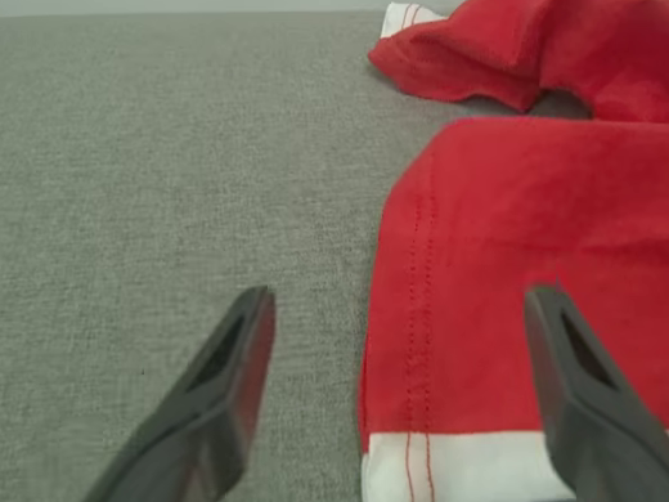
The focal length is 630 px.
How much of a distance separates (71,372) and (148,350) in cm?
2.1

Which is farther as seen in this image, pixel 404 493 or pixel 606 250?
pixel 606 250

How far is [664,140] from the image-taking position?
0.20m

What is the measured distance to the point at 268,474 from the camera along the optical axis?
6.15 inches

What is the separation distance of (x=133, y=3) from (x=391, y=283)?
0.48m

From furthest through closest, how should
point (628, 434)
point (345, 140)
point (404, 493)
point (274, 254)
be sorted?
point (345, 140) → point (274, 254) → point (404, 493) → point (628, 434)

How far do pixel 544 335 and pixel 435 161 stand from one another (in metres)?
0.11

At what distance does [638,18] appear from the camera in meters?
0.22

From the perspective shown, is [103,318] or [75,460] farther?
[103,318]

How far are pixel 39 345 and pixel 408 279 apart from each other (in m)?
0.11

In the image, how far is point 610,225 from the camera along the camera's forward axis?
0.20 meters

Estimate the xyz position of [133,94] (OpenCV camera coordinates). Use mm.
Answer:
(-92, -72, 295)

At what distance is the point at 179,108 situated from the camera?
11.15 inches

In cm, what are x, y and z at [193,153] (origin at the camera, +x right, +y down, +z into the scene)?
(-5.6, -3.8, 25.4)

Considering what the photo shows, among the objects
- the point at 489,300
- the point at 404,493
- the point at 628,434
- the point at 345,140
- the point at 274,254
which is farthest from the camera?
the point at 345,140

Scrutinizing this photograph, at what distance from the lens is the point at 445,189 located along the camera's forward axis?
7.46 inches

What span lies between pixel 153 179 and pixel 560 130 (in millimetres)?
147

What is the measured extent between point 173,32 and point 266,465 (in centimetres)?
27.9

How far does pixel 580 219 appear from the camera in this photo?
192 mm

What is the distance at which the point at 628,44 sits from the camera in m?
0.23

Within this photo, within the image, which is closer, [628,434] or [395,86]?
[628,434]

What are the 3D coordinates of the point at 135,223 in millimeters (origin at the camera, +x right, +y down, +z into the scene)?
(-68, -9, 222)

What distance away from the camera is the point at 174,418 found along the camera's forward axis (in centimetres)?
7.9
